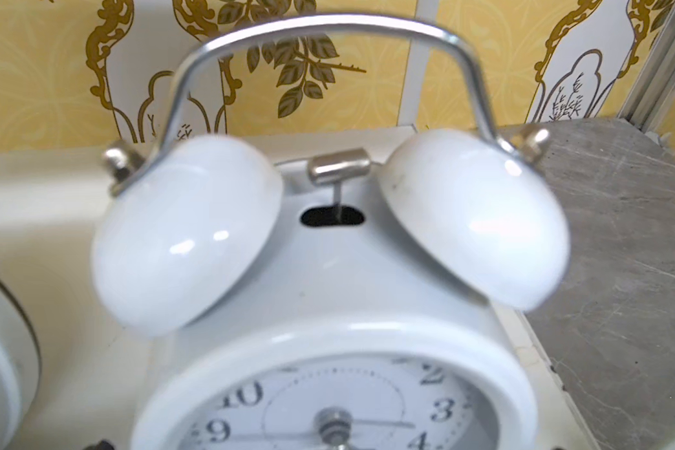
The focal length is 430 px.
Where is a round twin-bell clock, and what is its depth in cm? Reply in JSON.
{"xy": [336, 419], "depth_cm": 8.7}
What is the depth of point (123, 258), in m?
0.067
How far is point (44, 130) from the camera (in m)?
0.495
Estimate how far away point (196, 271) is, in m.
0.066
